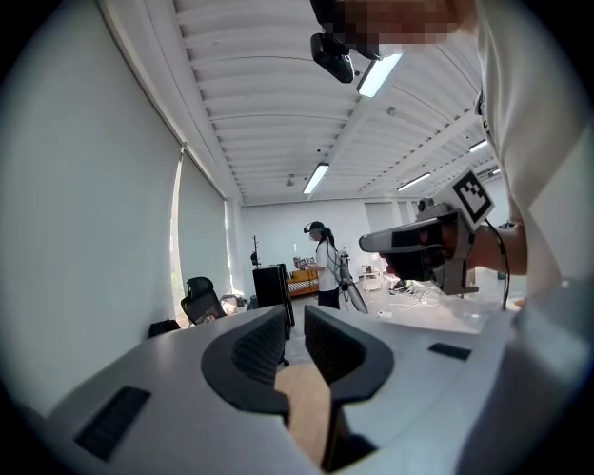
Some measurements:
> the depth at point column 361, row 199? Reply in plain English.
From the viewpoint of this photo, point column 361, row 199 is 4.9 metres away.
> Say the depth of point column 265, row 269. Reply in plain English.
The image puts point column 265, row 269 at a depth of 1.9 metres.
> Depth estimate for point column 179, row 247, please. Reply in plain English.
From the viewpoint of this photo, point column 179, row 247 is 1.2 metres away.
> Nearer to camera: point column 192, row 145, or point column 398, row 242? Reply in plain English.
From the camera's viewpoint, the closer of point column 192, row 145 and point column 398, row 242 is point column 398, row 242.
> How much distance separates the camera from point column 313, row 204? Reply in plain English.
The camera is separated from point column 313, row 204 by 4.6 metres.
